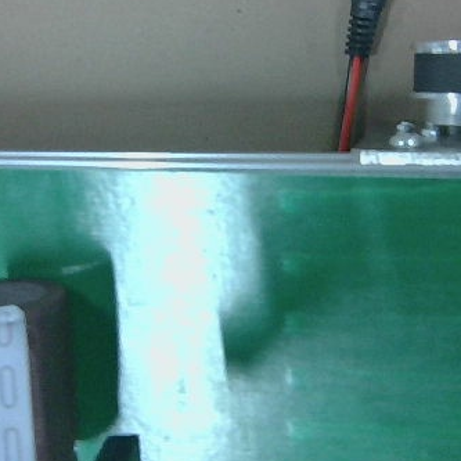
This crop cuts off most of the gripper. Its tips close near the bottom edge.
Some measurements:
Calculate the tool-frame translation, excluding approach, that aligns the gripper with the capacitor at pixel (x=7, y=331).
7.5 cm to the left, 3.1 cm up.

